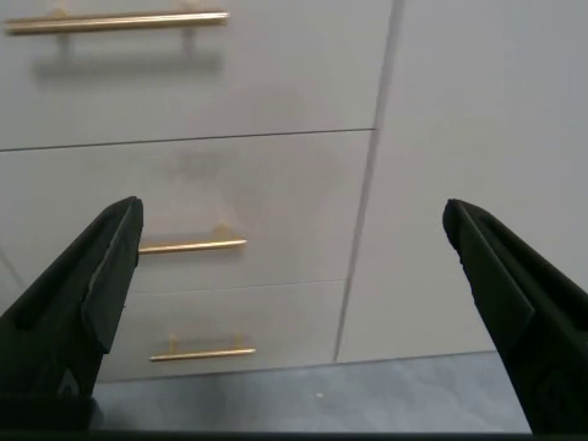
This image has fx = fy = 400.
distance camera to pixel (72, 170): 14.8 in
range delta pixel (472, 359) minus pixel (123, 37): 19.6 in
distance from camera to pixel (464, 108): 15.3 in
